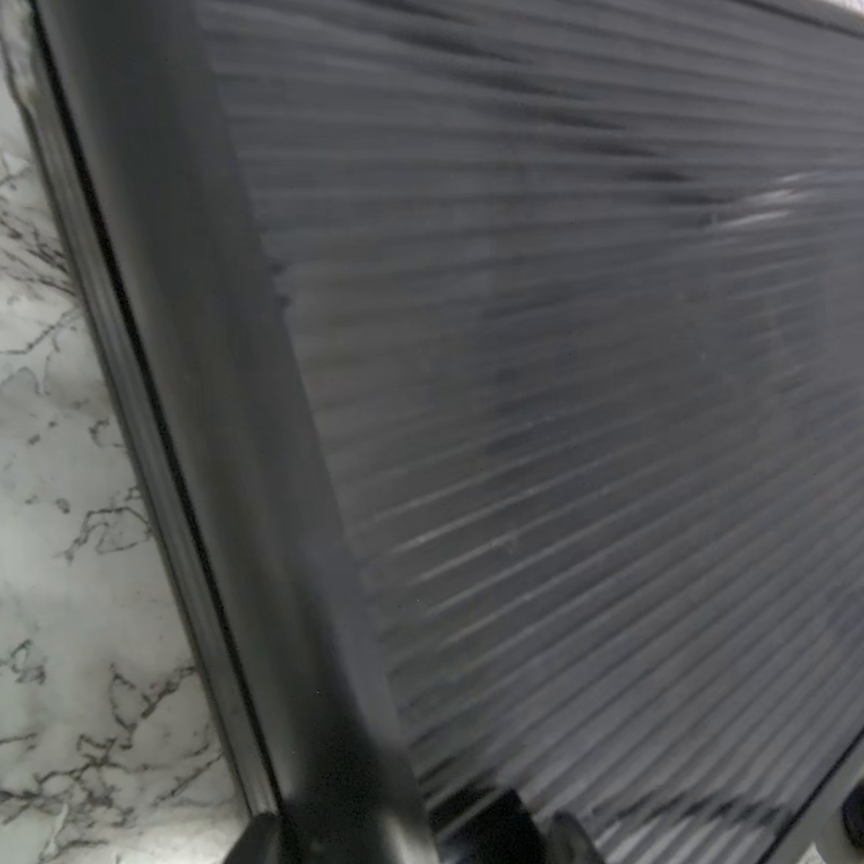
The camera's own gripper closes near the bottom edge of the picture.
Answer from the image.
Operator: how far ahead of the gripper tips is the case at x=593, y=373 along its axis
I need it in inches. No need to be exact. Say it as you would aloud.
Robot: two inches
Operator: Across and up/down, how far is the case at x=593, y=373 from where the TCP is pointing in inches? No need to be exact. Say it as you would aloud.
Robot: one inch right, two inches up
